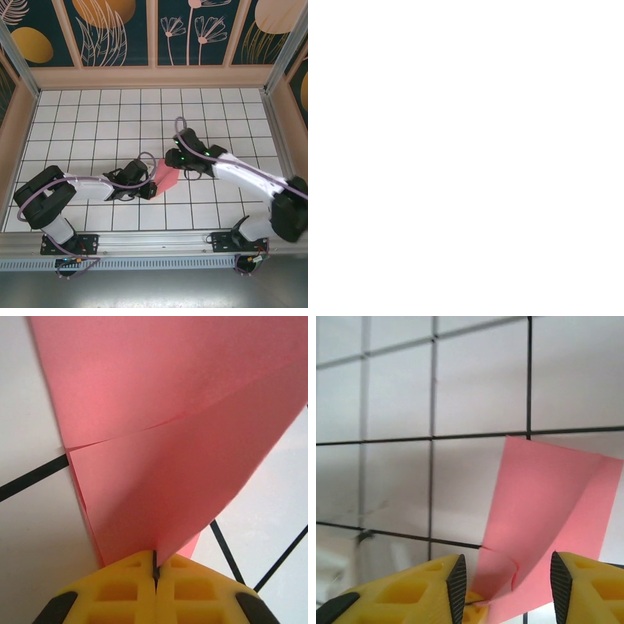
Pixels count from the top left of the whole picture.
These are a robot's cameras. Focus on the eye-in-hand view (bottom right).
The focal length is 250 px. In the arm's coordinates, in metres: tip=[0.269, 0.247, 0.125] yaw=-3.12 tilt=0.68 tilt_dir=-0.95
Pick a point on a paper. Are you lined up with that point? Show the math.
Paper: pixel (555, 502)
Going straight down, the gripper lands at: (569, 526)
Gap right in the picture ≈ -0.010 m
Gap up in the picture ≈ 0.019 m
Picture right, in the arm's axes = (cos(yaw), sin(yaw)) = (cos(-3.12), sin(-3.12)) = (-1.000, -0.022)
Picture up, in the arm's axes = (-sin(yaw), cos(yaw)) = (0.022, -1.000)
Move = gap right · picture right + gap up · picture up = -0.010 · (-1.000, -0.022) + 0.019 · (0.022, -1.000) = (0.010, -0.019) m
New position = tip + move = (0.269, 0.247) + (0.010, -0.019) = (0.279, 0.228) m
Length of the move = √(0.010² + (-0.019)²) = 0.021 m
Lined up (within 0.02 m)? 0.021 ≥ 0.02, so no
